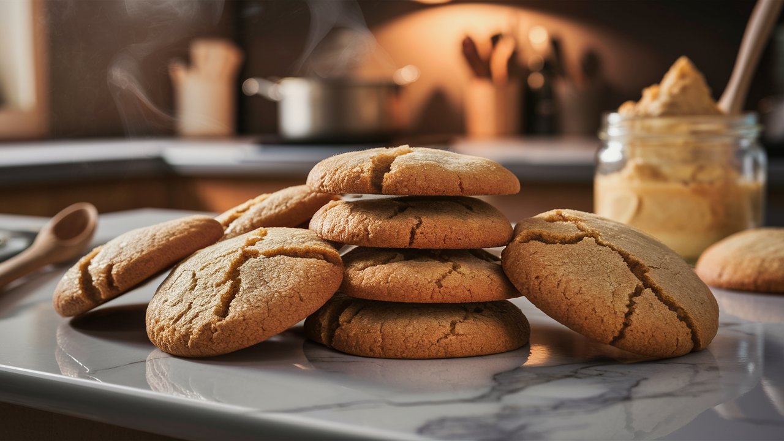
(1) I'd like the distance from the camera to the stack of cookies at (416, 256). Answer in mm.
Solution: 446 mm
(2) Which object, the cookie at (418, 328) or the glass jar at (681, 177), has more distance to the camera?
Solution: The glass jar
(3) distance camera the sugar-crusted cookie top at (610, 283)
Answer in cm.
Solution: 43.3 cm
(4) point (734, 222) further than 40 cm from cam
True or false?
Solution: True
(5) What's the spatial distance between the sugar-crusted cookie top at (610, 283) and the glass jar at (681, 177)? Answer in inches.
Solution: 8.6 in
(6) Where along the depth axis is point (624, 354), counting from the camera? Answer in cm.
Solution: 44.2 cm
